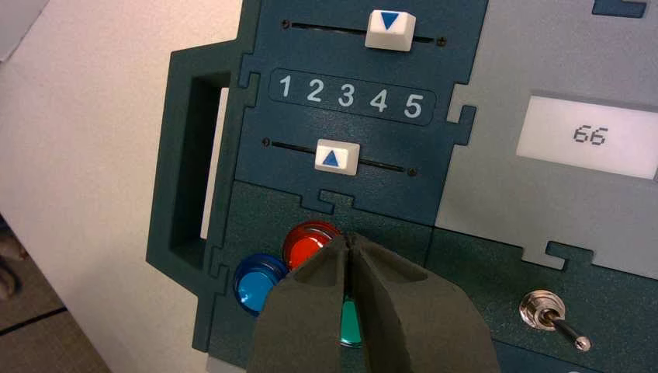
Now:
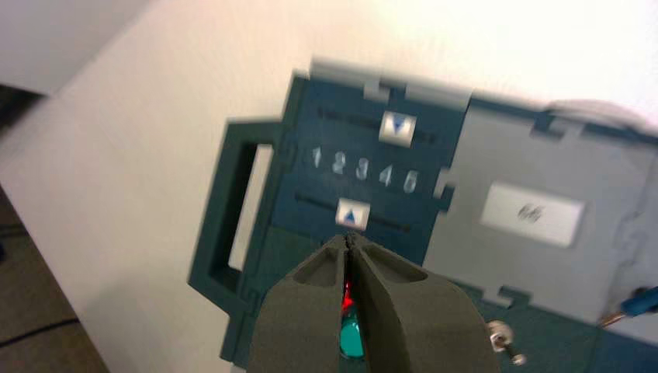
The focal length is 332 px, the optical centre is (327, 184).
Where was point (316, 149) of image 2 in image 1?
[285, 75]
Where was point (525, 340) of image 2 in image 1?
[588, 314]
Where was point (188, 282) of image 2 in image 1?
[147, 259]
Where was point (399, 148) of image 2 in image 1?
[394, 59]
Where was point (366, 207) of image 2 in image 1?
[354, 147]
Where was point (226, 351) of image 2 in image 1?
[199, 340]
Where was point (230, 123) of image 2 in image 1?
[174, 55]
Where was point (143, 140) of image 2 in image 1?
[107, 102]
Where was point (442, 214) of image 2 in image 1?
[460, 147]
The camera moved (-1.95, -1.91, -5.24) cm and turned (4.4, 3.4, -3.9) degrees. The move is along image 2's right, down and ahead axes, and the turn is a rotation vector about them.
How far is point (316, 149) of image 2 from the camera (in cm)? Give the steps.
In image 1: (285, 75)
Lens distortion: small
With the camera's turn undone = (285, 75) rotated by (-4.4, -3.4, 3.9) degrees = (273, 99)
Disparity in y = 99 - 149 = -50 px
Pixels from centre = 99 - 184 = -85 px
Depth = (focal length × move down - pixels from centre × move ahead) / disparity = (332 × (-1.91) - (-85) × (-5.24)) / (-50) = (-634.12 - 445.4) / (-50) = -1079.52 / (-50) = 21.6 cm
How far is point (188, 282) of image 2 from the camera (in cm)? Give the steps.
In image 1: (147, 259)
Lens distortion: small
With the camera's turn undone = (147, 259) rotated by (-4.4, -3.4, 3.9) degrees = (111, 276)
Disparity in x = 111 - 188 = -77 px
Pixels from centre = 111 - 327 = -216 px
Depth = (focal length × move right - pixels from centre × move ahead) / disparity = (332 × (-1.95) - (-216) × (-5.24)) / (-77) = (-647.4 - 1131.84) / (-77) = -1779.24 / (-77) = 23.1 cm
